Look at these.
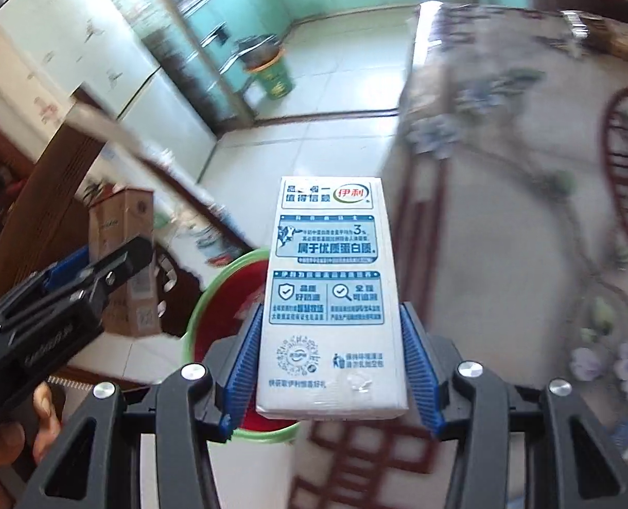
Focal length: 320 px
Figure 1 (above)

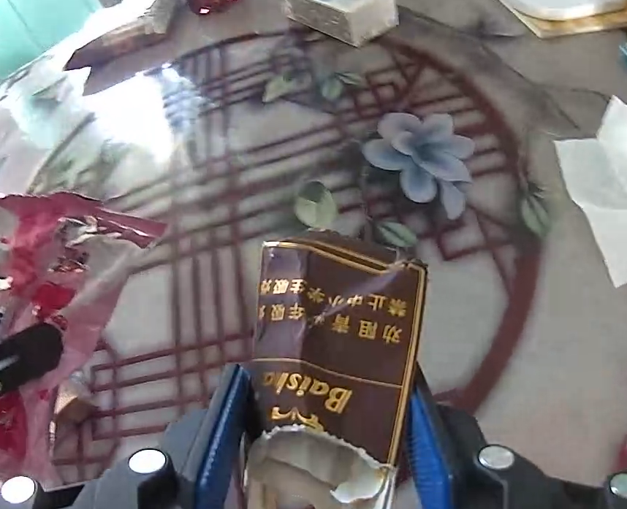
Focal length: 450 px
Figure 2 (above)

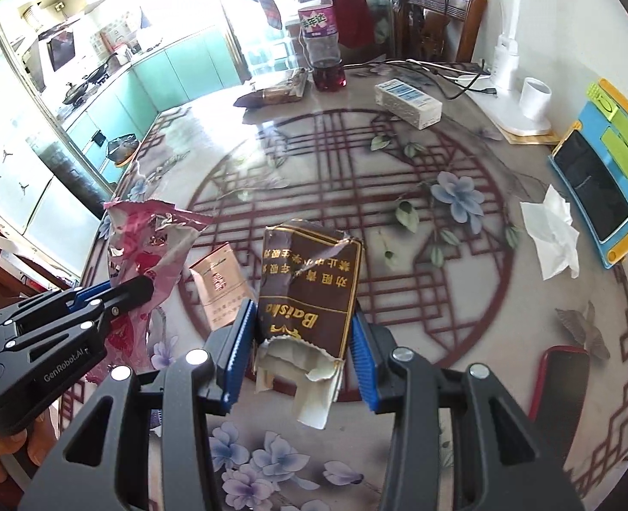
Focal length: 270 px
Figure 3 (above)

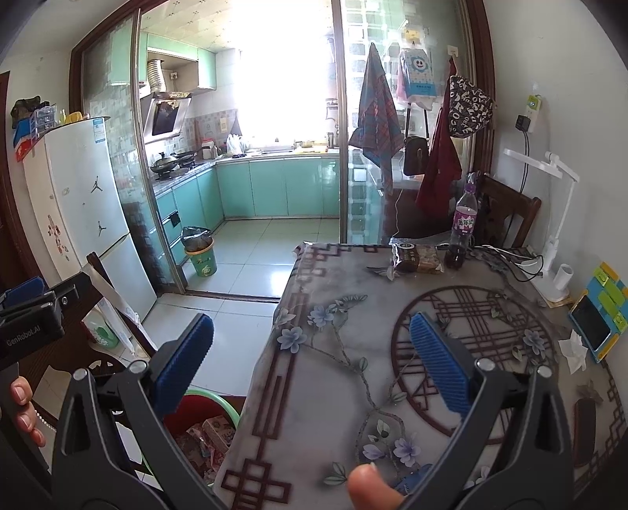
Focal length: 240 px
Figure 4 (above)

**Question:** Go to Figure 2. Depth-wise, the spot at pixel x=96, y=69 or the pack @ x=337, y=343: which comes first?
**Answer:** The pack @ x=337, y=343 sits closer.

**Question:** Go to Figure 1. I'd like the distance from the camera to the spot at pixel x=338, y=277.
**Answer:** Close to 4.8 inches.

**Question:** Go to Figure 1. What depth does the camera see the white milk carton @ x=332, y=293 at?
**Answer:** It's 4.7 inches away.

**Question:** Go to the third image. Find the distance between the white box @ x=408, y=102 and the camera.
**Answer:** Looks like 13.3 inches.

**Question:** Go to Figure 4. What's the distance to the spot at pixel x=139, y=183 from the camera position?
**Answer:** 50.9 inches from the camera.

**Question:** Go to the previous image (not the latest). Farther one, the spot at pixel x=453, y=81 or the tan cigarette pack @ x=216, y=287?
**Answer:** The spot at pixel x=453, y=81.

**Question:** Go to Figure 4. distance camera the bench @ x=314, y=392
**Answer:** Somewhere near 14.0 inches.

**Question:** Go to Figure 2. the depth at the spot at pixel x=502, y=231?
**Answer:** It's roughly 9.6 inches from the lens.

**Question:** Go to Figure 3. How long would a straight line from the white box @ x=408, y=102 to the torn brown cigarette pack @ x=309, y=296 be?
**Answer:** It's about 14.5 inches.

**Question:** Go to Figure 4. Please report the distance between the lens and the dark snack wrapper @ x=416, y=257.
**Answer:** The camera is 24.9 inches from the dark snack wrapper @ x=416, y=257.

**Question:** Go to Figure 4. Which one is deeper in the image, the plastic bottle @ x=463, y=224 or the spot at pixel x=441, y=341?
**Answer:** My answer is the plastic bottle @ x=463, y=224.

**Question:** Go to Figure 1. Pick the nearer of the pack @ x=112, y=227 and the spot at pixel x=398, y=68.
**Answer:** The pack @ x=112, y=227, by the look of it.

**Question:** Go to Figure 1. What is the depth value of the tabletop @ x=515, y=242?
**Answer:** I'd say 9.1 inches.

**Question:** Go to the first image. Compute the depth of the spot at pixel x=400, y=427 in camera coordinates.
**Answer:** 8.2 inches.

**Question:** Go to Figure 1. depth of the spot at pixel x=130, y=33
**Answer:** About 40.7 inches from the camera.

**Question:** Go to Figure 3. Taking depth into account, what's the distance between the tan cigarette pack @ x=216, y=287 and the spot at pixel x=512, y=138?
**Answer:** My estimate is 19.2 inches.

